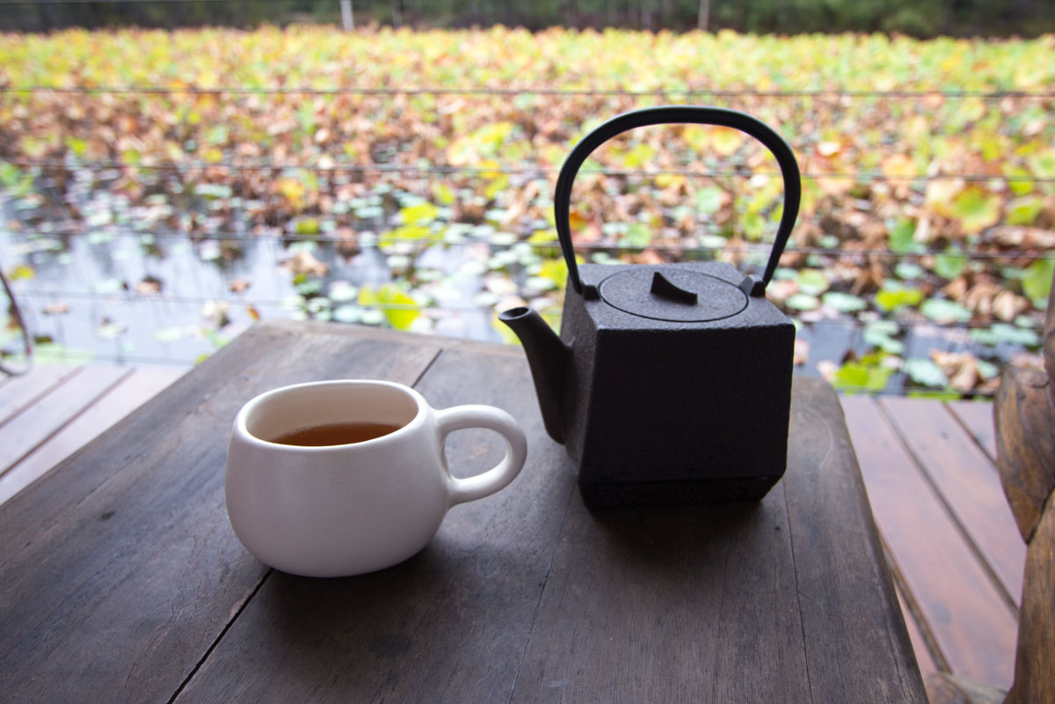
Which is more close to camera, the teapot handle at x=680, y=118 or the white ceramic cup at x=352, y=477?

the white ceramic cup

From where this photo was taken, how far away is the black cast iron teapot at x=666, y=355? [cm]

roughly 43.0 centimetres

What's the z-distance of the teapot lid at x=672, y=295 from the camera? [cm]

roughly 46.0 centimetres

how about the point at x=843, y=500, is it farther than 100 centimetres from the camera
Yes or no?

no

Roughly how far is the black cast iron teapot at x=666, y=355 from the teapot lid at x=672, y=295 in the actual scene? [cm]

roughly 4.2 centimetres

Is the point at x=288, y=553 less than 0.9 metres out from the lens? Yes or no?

yes

